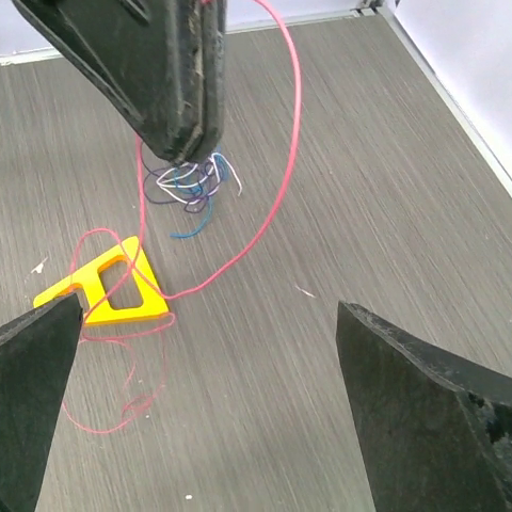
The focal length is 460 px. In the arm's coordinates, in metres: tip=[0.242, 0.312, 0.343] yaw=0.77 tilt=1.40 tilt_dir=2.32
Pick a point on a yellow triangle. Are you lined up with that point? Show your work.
Yellow triangle: pixel (84, 280)
Where the gripper would land, going straight down: (172, 444)
Gap right in the picture ≈ -0.099 m
Gap up in the picture ≈ 0.158 m
Picture right, in the arm's axes = (cos(yaw), sin(yaw)) = (cos(0.77), sin(0.77)) = (0.718, 0.696)
Picture up, in the arm's axes = (-sin(yaw), cos(yaw)) = (-0.696, 0.718)
Move = gap right × picture right + gap up × picture up = -0.099 × (0.718, 0.696) + 0.158 × (-0.696, 0.718) = (-0.181, 0.045) m
Goal = tip + move = (0.242, 0.312) + (-0.181, 0.045) = (0.061, 0.357) m
Length of the move = √((-0.181)² + 0.045²) = 0.187 m
Lined up (within 0.02 m)? 0.187 ≥ 0.02, so no
